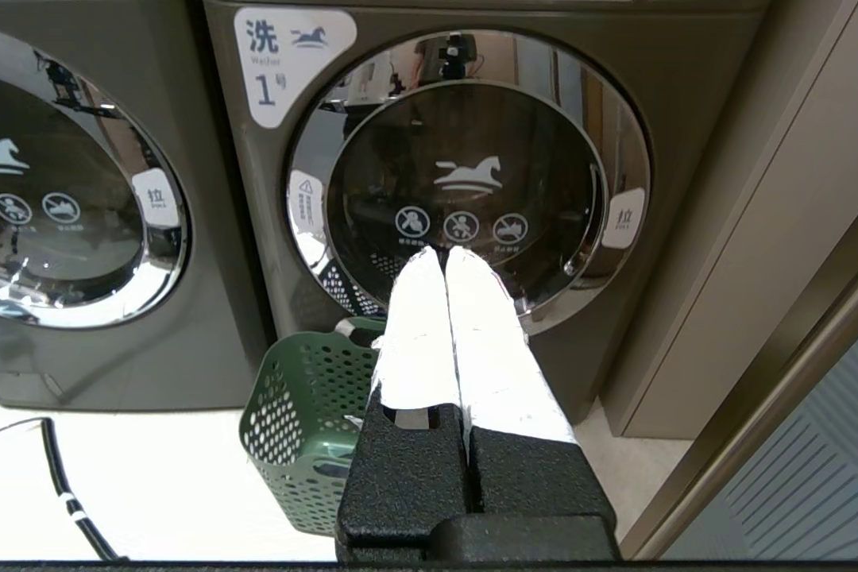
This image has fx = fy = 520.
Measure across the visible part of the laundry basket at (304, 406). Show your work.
Actual size ≈ 30.0 cm
Opposite edges: (280, 505), (323, 333)
Apparent size = sqrt((323 - 280)^2 + (505 - 333)^2) = 177 px
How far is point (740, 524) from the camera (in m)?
0.551
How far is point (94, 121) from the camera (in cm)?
71.4
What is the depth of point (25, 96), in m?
0.694
